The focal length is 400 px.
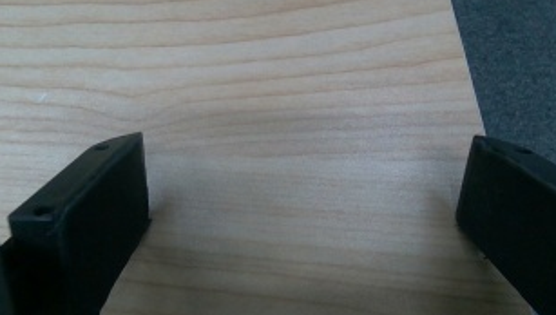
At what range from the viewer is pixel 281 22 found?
12.9 centimetres

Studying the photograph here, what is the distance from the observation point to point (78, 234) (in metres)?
0.062

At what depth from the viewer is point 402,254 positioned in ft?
0.323

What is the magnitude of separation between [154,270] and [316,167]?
0.159 feet

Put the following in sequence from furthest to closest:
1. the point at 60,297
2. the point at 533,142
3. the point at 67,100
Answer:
the point at 533,142
the point at 67,100
the point at 60,297

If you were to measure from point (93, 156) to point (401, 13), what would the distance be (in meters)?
0.108

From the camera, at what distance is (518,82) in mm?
916

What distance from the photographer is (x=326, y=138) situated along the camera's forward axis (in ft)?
0.365

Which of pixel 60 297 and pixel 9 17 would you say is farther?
pixel 9 17

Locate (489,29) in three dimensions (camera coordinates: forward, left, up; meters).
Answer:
(0.982, -0.527, 0.319)

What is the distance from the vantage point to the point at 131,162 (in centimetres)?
7.9

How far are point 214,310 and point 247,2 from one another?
0.098 meters

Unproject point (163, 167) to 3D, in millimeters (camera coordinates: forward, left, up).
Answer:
(106, 31, -3)

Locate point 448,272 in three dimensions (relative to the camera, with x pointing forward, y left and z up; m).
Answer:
(0.097, -0.041, -0.027)

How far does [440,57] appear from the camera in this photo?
12.5 cm

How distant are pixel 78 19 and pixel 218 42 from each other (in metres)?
0.049

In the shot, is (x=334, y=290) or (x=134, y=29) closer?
(x=334, y=290)

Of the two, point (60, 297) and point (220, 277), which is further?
point (220, 277)

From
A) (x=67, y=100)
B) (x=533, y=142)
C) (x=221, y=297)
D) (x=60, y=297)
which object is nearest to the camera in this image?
(x=60, y=297)

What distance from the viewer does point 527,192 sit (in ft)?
0.239

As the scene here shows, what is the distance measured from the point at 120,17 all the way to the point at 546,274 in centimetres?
13.4

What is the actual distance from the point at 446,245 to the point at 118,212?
77 millimetres

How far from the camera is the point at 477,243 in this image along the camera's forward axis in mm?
96
